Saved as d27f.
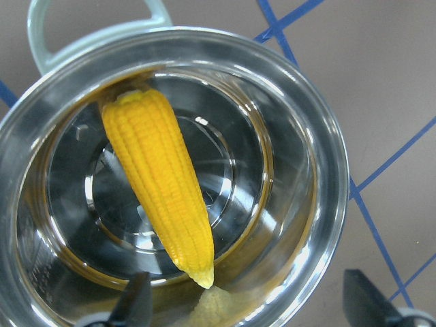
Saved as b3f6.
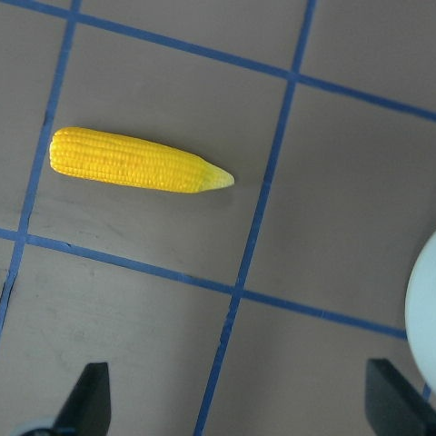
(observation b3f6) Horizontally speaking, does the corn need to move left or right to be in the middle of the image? right
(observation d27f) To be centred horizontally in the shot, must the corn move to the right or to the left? right
